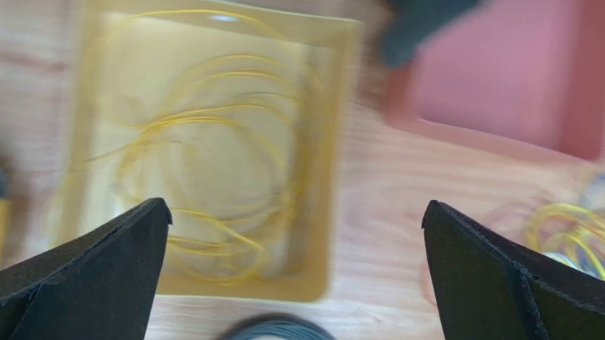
(1) Suppose a sheet of paper hides the photo's right half. Would most of the pink tray near column 501, row 88 be hidden?
Solution: Yes.
(2) Would it be wrong to say the part of the yellow tray near column 184, row 54 is in the right half of the picture?
Solution: Yes.
(3) Using clock directions with 12 straight ahead, is the pink tray near column 501, row 88 nearer 9 o'clock or 3 o'clock for someone in front of the camera facing it?
Solution: 9 o'clock.
